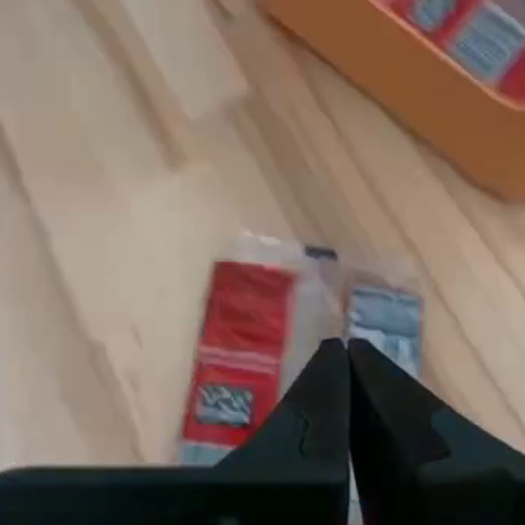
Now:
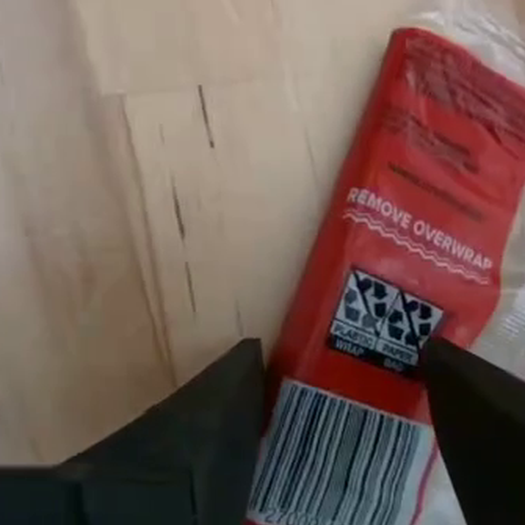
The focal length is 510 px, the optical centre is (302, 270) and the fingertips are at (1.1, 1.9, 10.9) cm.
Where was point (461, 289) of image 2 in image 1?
[261, 379]
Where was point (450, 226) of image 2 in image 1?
[250, 350]
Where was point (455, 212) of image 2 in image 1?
[251, 342]
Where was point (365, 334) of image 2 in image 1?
[217, 413]
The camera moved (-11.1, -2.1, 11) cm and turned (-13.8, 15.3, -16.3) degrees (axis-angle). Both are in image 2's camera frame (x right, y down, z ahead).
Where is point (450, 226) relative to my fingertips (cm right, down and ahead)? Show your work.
In image 1: (250, 350)
Lens distortion: small
Corrected for the turn = (250, 350) rotated by (13.8, -15.3, 16.3) degrees = (103, 189)
Shift in x = 103 − 450 = -347 px
Pixels from centre = 103 − 302 = -199 px
Depth = (focal length × move right − pixels from centre × move ahead) ÷ shift = (510 × (-11.1) − (-199) × 11) ÷ (-347) = (-5661 − (-2189)) ÷ (-347) = -3472 ÷ (-347) = 10.0 cm
Right of the camera = (x − centre x) × depth ÷ focal length = (450 − 302) × 10.0 ÷ 510 = 2.9 cm
Down from the camera = (y − centre y) × depth ÷ focal length = (226 − 270) × 10.0 ÷ 510 = -0.9 cm
From the fingertips = (right, down, depth) − fingertips = (2.9, -0.9, 10.0) − (1.1, 1.9, 10.9) = (1.8, -2.8, -0.9) cm
Between the fingers? no
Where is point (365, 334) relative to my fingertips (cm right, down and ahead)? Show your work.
In image 1: (217, 413)
Lens distortion: small
Corrected for the turn = (217, 413) rotated by (13.8, -15.3, 16.3) degrees = (51, 243)
Shift in x = 51 − 365 = -314 px
Pixels from centre = 51 − 302 = -251 px
Depth = (focal length × move right − pixels from centre × move ahead) ÷ shift = (510 × (-11.1) − (-251) × 11) ÷ (-314) = (-5661 − (-2761)) ÷ (-314) = -2900 ÷ (-314) = 9.2 cm
Right of the camera = (x − centre x) × depth ÷ focal length = (365 − 302) × 9.2 ÷ 510 = 1.1 cm
Down from the camera = (y − centre y) × depth ÷ focal length = (334 − 270) × 9.2 ÷ 510 = 1.2 cm
From the fingertips = (right, down, depth) − fingertips = (1.1, 1.2, 9.2) − (1.1, 1.9, 10.9) = (0.0, -0.7, -1.7) cm
Between the fingers? maybe
